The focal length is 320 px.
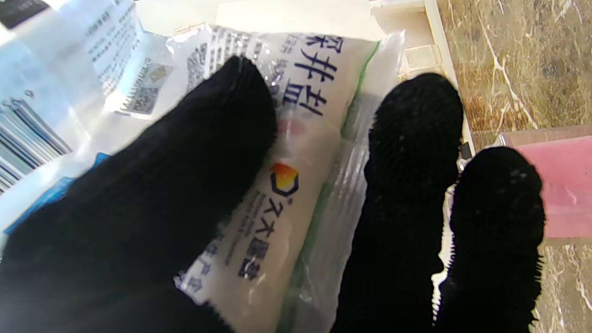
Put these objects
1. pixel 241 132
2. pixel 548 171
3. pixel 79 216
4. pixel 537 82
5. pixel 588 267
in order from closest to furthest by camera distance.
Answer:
pixel 79 216
pixel 241 132
pixel 548 171
pixel 588 267
pixel 537 82

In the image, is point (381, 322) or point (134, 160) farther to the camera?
point (381, 322)

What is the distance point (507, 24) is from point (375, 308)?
0.459 m

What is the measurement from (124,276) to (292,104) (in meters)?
0.061

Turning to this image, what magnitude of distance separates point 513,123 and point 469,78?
0.610ft

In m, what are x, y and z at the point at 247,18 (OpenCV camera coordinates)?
(-0.159, -0.479, 1.059)

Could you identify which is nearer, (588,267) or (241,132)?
(241,132)

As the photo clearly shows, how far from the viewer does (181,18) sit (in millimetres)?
1126

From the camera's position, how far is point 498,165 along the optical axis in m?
0.084

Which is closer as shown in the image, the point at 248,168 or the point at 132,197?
the point at 132,197

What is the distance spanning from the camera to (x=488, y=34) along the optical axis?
48.0cm

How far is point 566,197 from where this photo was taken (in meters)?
0.177

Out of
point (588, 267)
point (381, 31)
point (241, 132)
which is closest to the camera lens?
point (241, 132)

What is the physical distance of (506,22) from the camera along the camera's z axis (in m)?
0.418

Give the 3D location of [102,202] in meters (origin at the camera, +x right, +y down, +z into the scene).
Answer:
(-0.038, 0.007, 0.062)

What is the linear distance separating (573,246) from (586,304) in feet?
0.174

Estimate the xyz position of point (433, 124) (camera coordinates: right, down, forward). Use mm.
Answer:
(29, -9, 71)

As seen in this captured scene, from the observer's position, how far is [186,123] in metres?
0.074

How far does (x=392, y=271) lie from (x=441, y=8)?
78.6cm

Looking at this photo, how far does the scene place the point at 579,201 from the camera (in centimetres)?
17.5

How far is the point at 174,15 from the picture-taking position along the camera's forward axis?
1144 millimetres

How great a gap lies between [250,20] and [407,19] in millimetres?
475

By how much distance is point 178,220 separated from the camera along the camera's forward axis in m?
0.068
